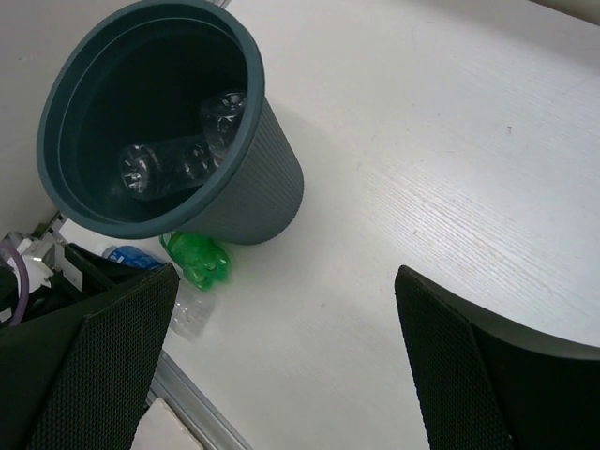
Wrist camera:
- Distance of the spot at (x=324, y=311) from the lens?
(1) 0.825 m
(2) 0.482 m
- 2
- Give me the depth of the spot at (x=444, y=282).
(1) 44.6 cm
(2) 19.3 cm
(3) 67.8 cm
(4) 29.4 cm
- 1
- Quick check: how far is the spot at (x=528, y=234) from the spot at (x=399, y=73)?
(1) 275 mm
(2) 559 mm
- 1
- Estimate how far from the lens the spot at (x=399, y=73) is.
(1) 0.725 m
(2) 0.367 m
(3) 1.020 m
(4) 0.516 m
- 4
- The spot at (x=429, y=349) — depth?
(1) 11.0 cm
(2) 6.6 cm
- 1
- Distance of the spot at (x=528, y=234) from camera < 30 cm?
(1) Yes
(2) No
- 2
